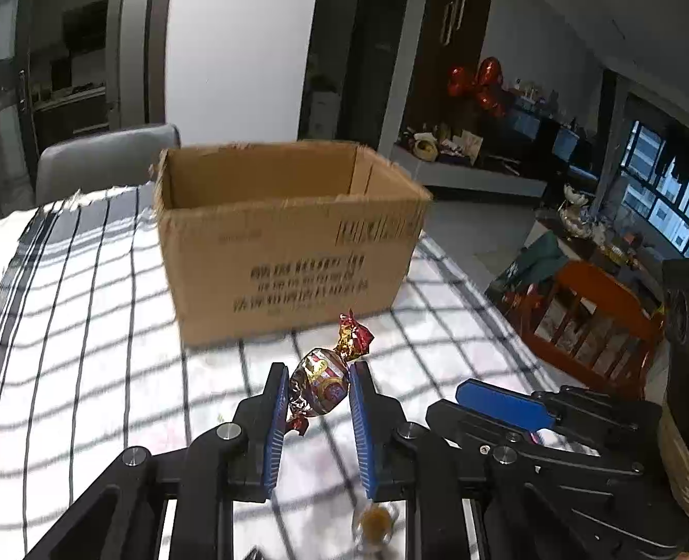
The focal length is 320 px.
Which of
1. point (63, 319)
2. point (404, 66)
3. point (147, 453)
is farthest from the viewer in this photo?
point (404, 66)

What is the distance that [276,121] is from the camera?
1.270 meters

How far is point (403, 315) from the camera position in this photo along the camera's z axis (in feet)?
1.222

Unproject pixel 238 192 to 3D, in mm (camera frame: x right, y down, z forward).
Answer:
(-120, -102, 340)

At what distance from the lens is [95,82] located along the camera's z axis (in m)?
2.017

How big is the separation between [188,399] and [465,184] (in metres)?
2.676

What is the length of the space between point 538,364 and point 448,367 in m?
0.137

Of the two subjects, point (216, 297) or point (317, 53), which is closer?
point (216, 297)

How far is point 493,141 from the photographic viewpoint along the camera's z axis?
2.628 metres

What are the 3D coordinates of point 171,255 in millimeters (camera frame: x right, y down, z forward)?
(-122, -19, 201)

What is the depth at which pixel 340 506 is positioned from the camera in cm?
19.6

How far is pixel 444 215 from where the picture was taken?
94.39 inches

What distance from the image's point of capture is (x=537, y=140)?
9.288 feet

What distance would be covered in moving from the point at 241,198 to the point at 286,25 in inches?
45.51

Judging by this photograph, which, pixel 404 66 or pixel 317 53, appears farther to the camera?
pixel 317 53

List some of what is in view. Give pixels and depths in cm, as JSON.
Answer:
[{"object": "open cardboard box", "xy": [290, 250], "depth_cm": 24.6}, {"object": "round candy", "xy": [322, 384], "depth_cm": 11.2}, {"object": "checked tablecloth", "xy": [89, 313], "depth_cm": 27.7}, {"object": "orange wooden chair", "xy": [589, 322], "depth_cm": 49.2}]

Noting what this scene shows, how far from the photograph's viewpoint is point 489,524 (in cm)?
5.1

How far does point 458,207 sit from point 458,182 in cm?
24.5
